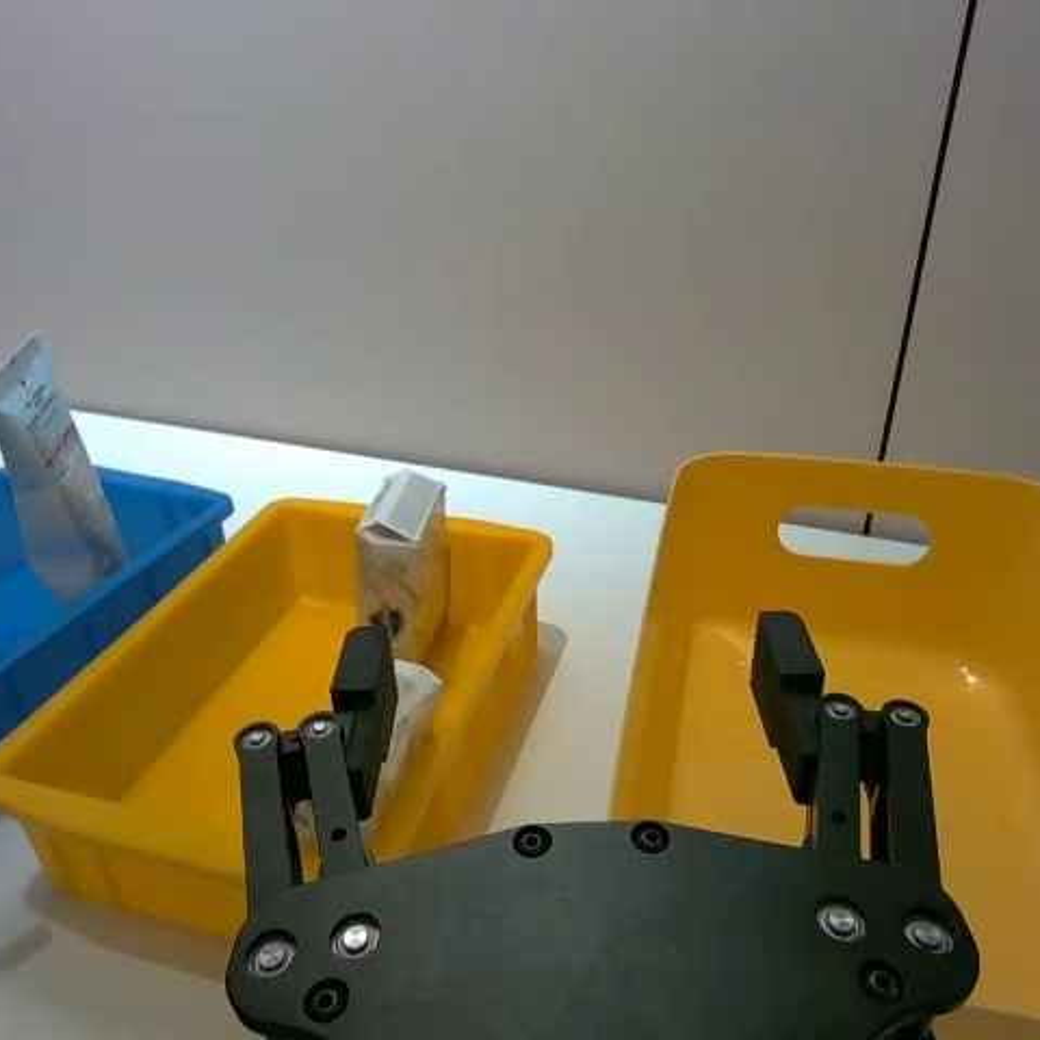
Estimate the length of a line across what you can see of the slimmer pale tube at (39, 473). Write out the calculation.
Physical span ≈ 4.3 cm
Edge pixels: (12, 484), (87, 455)
Apparent span = sqrt((87 - 12)^2 + (484 - 455)^2) = 80 px
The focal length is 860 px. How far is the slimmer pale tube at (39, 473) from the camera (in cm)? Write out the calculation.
Depth = focal length * physical span / apparent span = 860 * 4.3 / 80 = 46.2 cm
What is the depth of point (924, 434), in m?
0.586
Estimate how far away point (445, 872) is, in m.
0.116
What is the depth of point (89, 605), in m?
0.431
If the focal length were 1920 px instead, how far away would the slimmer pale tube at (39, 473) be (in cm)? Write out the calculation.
Depth = focal length * physical span / apparent span = 1920 * 4.3 / 80 = 103.2 cm
